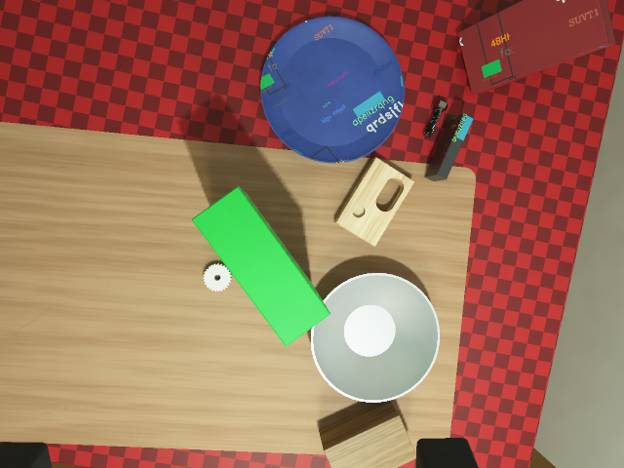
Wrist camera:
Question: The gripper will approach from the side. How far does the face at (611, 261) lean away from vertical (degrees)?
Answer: 0 deg

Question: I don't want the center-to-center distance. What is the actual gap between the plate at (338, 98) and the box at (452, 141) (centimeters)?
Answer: 5.1 centimetres

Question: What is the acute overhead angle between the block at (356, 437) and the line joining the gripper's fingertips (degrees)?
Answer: 22 deg

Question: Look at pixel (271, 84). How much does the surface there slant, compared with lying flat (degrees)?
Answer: 25 deg

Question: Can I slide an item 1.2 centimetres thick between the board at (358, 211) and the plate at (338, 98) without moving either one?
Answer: no

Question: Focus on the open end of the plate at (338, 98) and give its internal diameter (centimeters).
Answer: 14.1 centimetres

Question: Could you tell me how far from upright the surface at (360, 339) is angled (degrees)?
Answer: 90 deg

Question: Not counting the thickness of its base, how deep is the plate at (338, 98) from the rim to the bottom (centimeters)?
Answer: 0.9 centimetres

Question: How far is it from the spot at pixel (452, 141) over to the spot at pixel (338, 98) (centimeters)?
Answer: 12.1 centimetres

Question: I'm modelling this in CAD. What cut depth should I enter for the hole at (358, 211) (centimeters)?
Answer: 0.6 centimetres

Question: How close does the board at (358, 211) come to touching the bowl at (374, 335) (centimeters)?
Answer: 3.0 centimetres

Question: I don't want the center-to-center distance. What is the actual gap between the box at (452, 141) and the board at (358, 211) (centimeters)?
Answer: 1.5 centimetres

